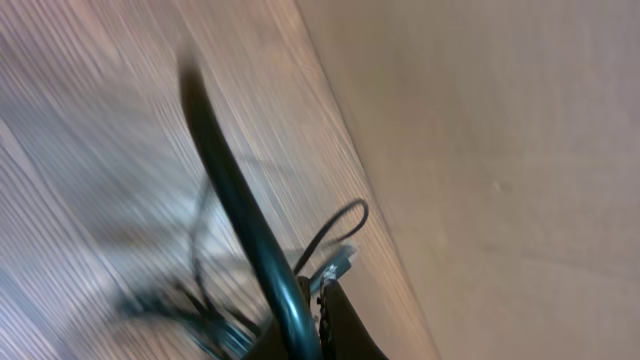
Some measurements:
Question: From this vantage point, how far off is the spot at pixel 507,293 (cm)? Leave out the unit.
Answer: 45.6

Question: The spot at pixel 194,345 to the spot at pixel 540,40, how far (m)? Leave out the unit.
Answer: 0.503

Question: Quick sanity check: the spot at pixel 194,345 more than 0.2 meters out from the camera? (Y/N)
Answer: Y

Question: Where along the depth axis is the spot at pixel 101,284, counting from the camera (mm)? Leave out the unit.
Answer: 357

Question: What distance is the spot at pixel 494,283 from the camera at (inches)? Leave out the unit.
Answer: 18.3

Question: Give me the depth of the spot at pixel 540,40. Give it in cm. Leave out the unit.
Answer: 28.0

